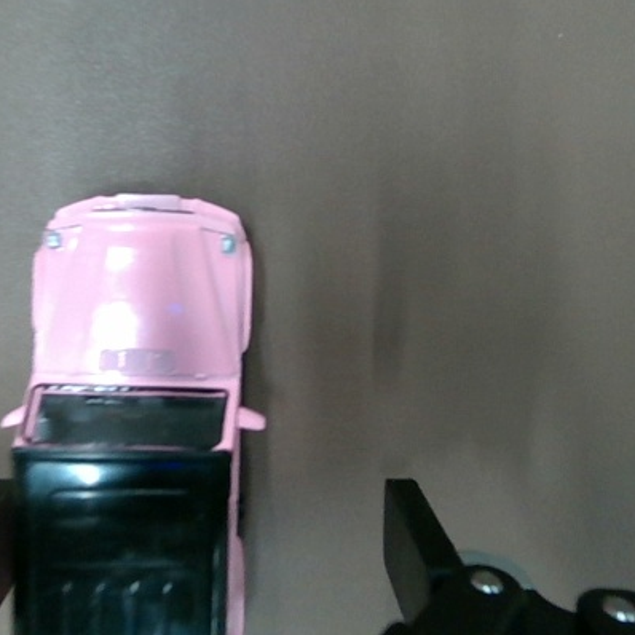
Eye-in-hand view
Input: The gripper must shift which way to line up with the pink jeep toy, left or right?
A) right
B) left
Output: B
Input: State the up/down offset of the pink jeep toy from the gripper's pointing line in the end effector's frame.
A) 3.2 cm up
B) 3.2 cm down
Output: A
